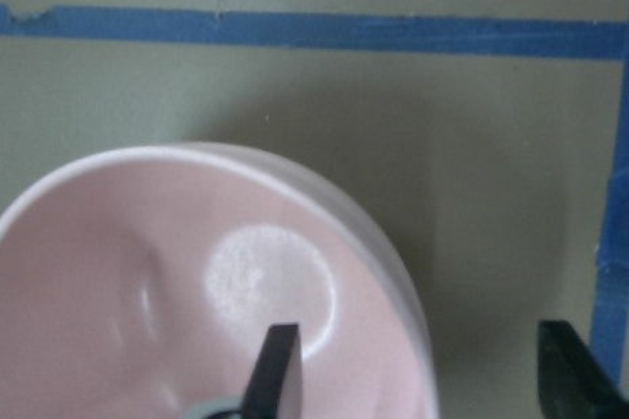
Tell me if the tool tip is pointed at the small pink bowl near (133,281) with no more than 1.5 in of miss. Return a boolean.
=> false
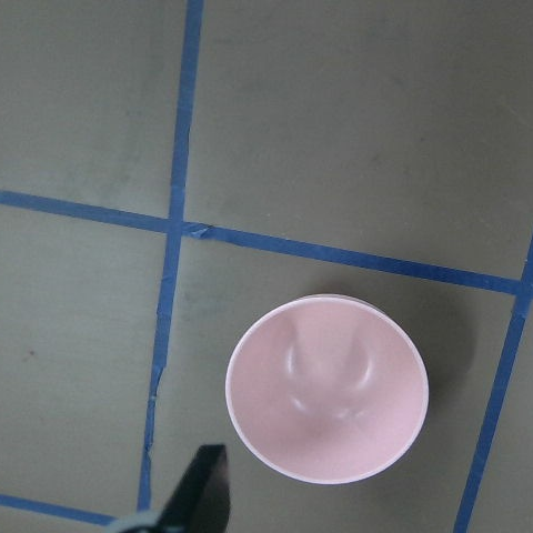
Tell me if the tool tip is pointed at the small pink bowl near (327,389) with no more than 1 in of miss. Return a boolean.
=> false
